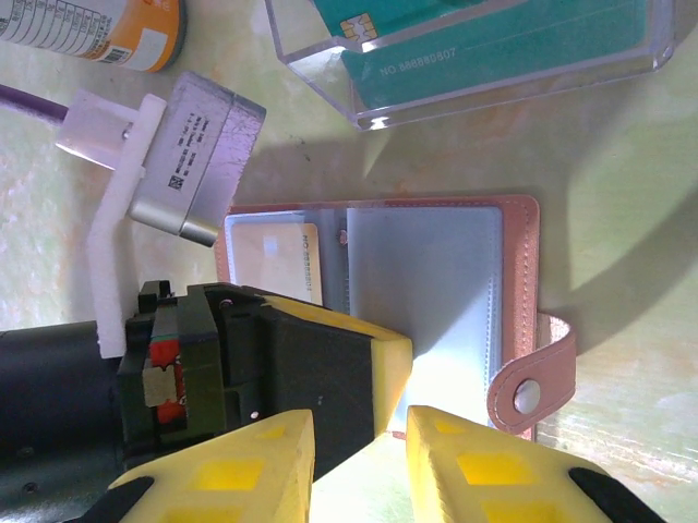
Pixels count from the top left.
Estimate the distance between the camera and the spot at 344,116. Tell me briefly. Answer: The spot at 344,116 sits about 6.6 inches away.
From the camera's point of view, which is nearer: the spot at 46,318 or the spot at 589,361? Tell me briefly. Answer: That would be the spot at 589,361.
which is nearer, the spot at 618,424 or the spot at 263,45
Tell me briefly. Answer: the spot at 618,424
